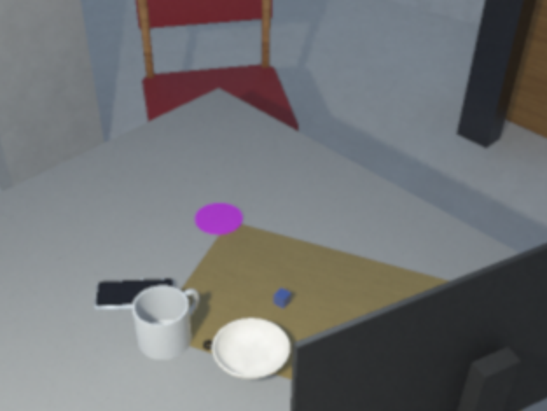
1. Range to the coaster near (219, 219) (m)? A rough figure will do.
Roughly 1.5 m.
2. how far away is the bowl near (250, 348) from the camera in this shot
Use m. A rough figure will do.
Roughly 1.3 m.
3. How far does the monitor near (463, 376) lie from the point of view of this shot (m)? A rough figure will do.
Roughly 0.9 m.
